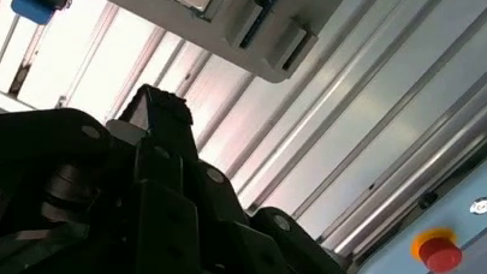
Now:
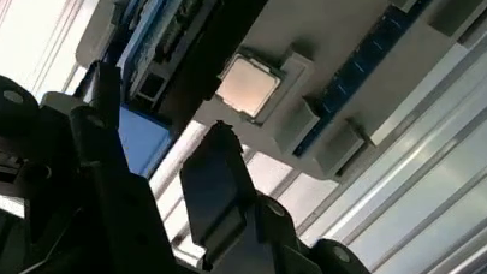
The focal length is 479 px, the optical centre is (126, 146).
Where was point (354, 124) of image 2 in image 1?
[299, 22]
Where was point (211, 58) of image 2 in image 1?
out of view
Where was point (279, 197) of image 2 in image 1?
[233, 108]
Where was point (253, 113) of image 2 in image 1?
[201, 8]
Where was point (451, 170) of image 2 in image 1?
[397, 71]
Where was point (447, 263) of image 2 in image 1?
[402, 173]
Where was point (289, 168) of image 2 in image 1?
[242, 72]
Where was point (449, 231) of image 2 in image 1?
[400, 138]
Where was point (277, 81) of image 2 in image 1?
out of view
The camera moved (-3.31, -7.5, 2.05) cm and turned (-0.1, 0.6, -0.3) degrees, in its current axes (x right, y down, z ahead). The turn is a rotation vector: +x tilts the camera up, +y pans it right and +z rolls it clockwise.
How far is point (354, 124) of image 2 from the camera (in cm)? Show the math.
Match in image 1: (299, 22)
Lens distortion: small
With the camera's turn undone = (299, 22) rotated by (0.1, -0.6, 0.3) degrees = (294, 22)
Shift in y = 22 - 124 = -102 px
Pixels from centre = 22 - 146 = -124 px
Depth = (focal length * move down - pixels from centre * move ahead) / shift = (479 * (-7.5) - (-124) * 2.05) / (-102) = (-3592.5 - (-254.2)) / (-102) = -3338.3 / (-102) = 32.7 cm
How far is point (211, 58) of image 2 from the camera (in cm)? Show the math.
Match in image 1: out of view, so can't triangulate
Depth by eye ~ 15.1 cm
